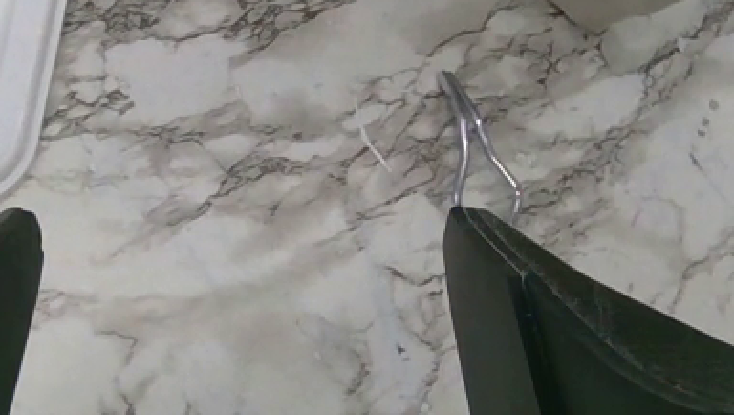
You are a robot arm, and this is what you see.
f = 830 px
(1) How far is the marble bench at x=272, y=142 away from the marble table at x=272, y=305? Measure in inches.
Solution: Around 2.9 in.
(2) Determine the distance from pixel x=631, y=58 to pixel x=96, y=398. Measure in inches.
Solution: Looks like 12.6 in.
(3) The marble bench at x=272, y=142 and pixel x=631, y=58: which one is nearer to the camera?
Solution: The marble bench at x=272, y=142 is closer.
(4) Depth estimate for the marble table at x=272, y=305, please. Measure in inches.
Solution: Its depth is about 14.6 in.
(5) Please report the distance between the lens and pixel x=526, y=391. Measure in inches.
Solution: Pixel x=526, y=391 sits about 4.2 in away.
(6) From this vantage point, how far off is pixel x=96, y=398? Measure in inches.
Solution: 13.4 in, roughly.
